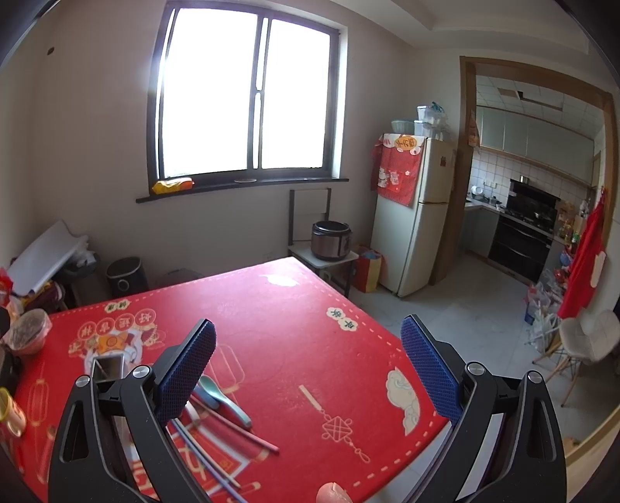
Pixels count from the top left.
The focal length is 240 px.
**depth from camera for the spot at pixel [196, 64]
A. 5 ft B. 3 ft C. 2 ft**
B

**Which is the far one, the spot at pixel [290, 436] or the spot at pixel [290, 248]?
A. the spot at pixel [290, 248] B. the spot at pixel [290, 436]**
A

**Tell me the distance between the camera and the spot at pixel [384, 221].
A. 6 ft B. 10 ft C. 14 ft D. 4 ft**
A

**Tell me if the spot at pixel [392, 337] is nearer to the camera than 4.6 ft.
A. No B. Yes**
B

